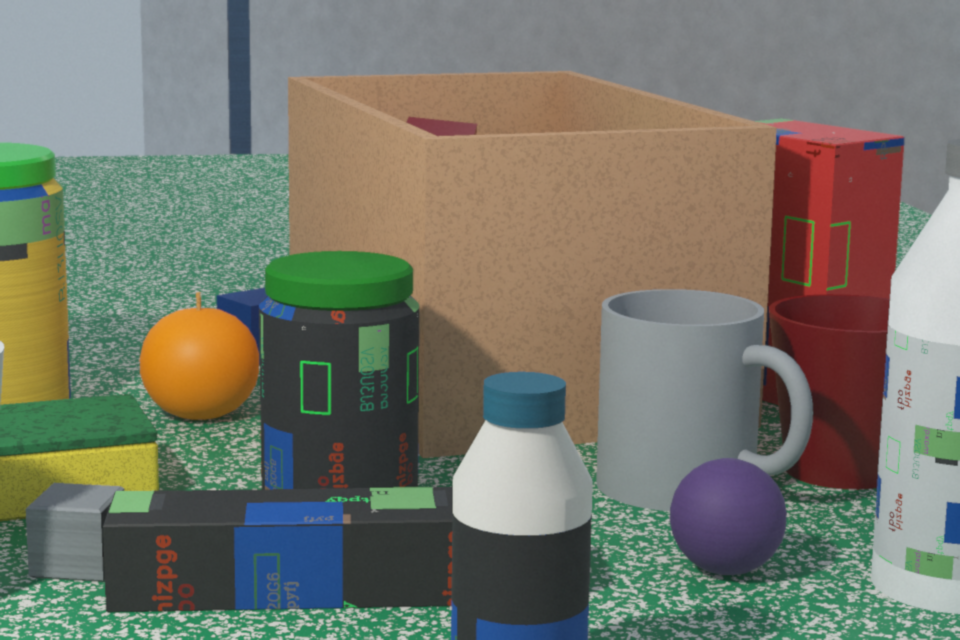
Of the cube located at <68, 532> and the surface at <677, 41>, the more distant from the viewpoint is the surface at <677, 41>.
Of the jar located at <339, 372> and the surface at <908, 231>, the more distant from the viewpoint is the surface at <908, 231>.
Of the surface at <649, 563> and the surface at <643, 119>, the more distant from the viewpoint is the surface at <643, 119>.
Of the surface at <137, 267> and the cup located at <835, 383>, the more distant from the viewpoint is the surface at <137, 267>.
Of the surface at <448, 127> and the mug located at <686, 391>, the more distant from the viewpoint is the surface at <448, 127>.
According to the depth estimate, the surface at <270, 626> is 29.8 inches from the camera.
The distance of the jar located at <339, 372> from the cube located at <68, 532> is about 5.7 inches.
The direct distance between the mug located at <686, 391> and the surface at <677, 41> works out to 166.2 inches.
